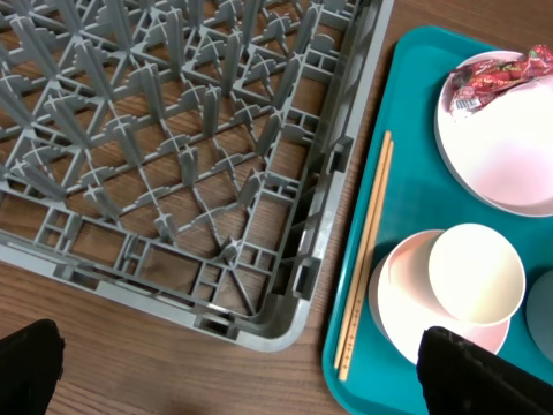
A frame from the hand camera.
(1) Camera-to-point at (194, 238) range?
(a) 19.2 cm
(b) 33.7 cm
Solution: (b)
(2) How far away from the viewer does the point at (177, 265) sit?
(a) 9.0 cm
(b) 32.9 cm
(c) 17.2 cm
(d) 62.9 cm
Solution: (b)
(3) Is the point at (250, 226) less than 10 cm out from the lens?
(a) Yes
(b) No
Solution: (b)
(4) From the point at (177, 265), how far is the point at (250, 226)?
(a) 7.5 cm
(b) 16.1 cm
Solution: (a)
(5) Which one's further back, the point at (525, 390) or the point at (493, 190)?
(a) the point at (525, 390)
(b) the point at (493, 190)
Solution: (b)
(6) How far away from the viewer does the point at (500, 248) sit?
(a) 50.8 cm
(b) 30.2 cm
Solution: (b)
